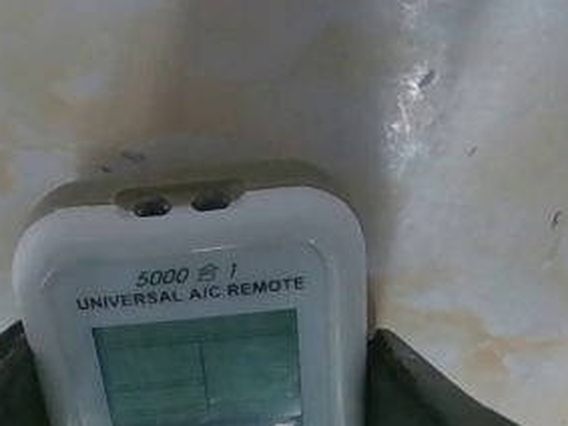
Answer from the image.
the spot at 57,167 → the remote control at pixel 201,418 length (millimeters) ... 44
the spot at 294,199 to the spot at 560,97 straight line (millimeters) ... 46
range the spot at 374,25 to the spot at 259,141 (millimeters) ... 24
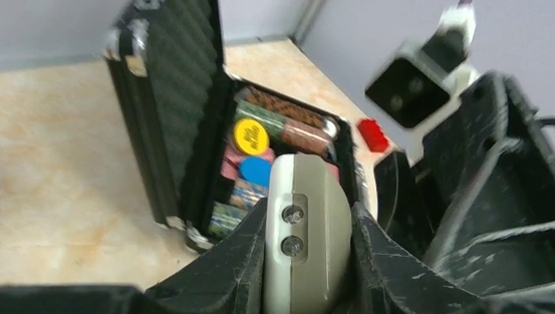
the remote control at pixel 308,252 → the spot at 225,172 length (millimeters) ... 445
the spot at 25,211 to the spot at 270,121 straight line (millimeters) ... 306
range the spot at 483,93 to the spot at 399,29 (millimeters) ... 638
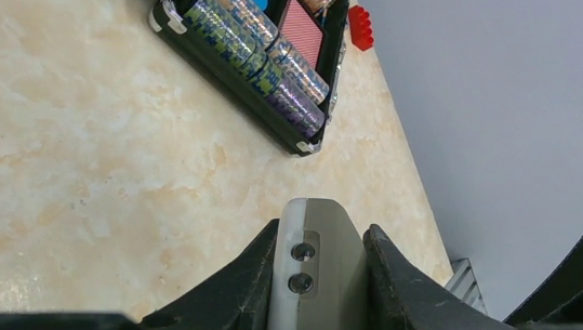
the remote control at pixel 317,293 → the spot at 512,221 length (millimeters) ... 760
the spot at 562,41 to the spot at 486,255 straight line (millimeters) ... 372
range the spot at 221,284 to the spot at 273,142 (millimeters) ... 406
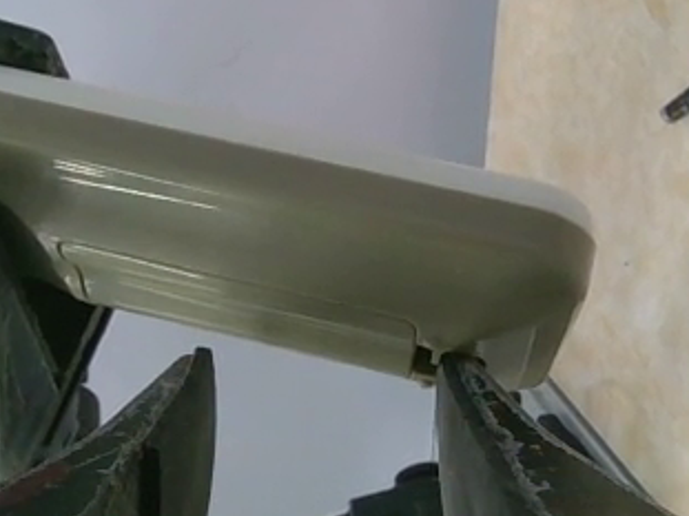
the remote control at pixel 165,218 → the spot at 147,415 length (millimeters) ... 36
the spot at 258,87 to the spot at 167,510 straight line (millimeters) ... 639
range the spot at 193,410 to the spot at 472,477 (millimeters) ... 37
